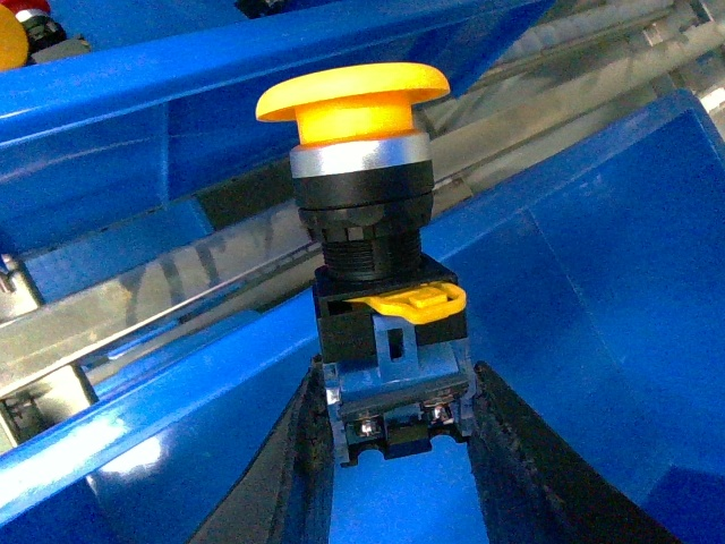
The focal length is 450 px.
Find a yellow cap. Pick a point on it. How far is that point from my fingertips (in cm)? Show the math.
Where the fingertips would meet: pixel (398, 379), depth ≈ 10.0 cm
Yellow cap: pixel (354, 102), depth ≈ 7.9 cm
Ahead = object depth − fingertip depth = 7.9 − 10.0 = -2.1 cm
Right of the fingertips ≈ -0.9 cm
Down from the fingertips ≈ -5.3 cm
Total distance = √(ahead² + right² + down²) = √((-2.1)² + (-0.9)² + (-5.3)²) = 5.8 cm
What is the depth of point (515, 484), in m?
0.07
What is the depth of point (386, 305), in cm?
8.6
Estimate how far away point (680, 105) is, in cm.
31.0
